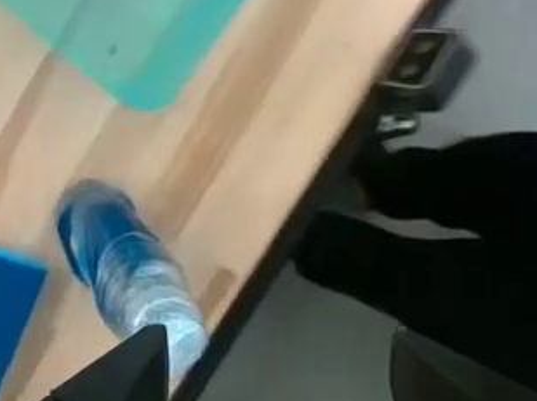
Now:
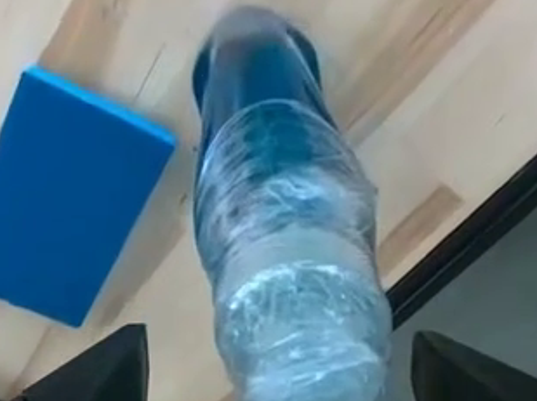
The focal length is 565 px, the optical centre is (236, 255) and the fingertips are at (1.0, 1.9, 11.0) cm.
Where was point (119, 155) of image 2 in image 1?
[7, 284]
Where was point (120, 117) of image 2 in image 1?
[6, 258]
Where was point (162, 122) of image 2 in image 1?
[36, 256]
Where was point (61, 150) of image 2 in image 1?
out of view
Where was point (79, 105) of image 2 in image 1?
out of view
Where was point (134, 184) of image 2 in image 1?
[20, 303]
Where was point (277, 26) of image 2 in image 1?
[113, 194]
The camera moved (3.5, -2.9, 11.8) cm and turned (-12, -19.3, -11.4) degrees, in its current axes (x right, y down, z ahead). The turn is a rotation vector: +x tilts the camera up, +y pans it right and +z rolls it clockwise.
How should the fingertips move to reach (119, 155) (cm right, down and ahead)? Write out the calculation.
Same point in image 1: (7, 284)
Lens distortion: small
Without the rotation = (7, 284) rotated by (12, 19.3, 11.4) degrees = (217, 142)
Shift in x = 217 − 119 = 98 px
Pixels from centre = 217 − 236 = -19 px
Depth = (focal length × move right − pixels from centre × move ahead) / shift = (565 × 3.5 − (-19) × 11.8) / 98 = (1977.5 − (-224.2)) / 98 = 2201.7 / 98 = 22.5 cm
Right of the camera = (x − centre x) × depth / focal length = (119 − 236) × 22.5 / 565 = -4.7 cm
Down from the camera = (y − centre y) × depth / focal length = (155 − 255) × 22.5 / 565 = -4.0 cm
From the fingertips = (right, down, depth) − fingertips = (-4.7, -4.0, 22.5) − (1.0, 1.9, 11.0) = (-5.7, -5.9, 11.5) cm
Between the fingers? no
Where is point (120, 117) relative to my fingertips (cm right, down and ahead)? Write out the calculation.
Same point in image 1: (6, 258)
Lens distortion: small
Without the rotation = (6, 258) rotated by (12, 19.3, 11.4) degrees = (219, 116)
Shift in x = 219 − 120 = 99 px
Pixels from centre = 219 − 236 = -17 px
Depth = (focal length × move right − pixels from centre × move ahead) / shift = (565 × 3.5 − (-17) × 11.8) / 99 = (1977.5 − (-200.6)) / 99 = 2178.1 / 99 = 22.0 cm
Right of the camera = (x − centre x) × depth / focal length = (120 − 236) × 22.0 / 565 = -4.5 cm
Down from the camera = (y − centre y) × depth / focal length = (117 − 255) × 22.0 / 565 = -5.4 cm
From the fingertips = (right, down, depth) − fingertips = (-4.5, -5.4, 22.0) − (1.0, 1.9, 11.0) = (-5.5, -7.3, 11.0) cm
Between the fingers? no
